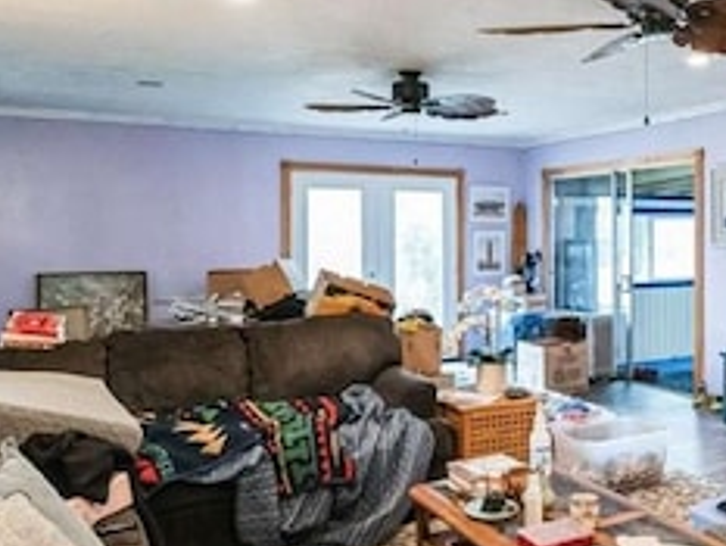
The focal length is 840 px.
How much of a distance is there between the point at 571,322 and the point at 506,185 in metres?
2.27

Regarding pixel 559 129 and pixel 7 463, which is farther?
pixel 559 129

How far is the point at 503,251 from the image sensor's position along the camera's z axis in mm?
8989

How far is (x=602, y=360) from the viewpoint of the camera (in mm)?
7430

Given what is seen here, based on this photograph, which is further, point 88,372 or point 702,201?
point 702,201

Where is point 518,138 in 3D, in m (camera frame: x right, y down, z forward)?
(1.67, -1.40, 8.58)

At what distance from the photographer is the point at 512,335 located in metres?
7.61

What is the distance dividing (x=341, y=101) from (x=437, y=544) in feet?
14.2

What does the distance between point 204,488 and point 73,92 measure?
4.00m

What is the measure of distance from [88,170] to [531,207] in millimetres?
4140

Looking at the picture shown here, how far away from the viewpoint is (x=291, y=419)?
3991mm

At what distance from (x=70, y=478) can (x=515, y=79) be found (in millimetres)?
3600

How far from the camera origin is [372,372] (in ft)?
15.4

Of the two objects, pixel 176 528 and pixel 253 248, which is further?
pixel 253 248

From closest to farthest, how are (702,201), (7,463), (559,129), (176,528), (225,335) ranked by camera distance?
(7,463) → (176,528) → (225,335) → (702,201) → (559,129)

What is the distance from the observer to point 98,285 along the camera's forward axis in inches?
311

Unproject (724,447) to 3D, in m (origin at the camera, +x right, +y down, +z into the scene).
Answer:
(2.27, 1.11, 4.86)

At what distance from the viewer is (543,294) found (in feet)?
28.0

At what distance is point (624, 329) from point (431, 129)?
271 centimetres

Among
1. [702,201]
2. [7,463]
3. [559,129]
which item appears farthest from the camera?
[559,129]

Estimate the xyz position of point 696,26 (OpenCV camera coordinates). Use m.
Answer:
(1.20, -0.89, 2.79)

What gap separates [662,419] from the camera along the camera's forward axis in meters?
5.73

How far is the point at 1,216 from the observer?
7.69 metres
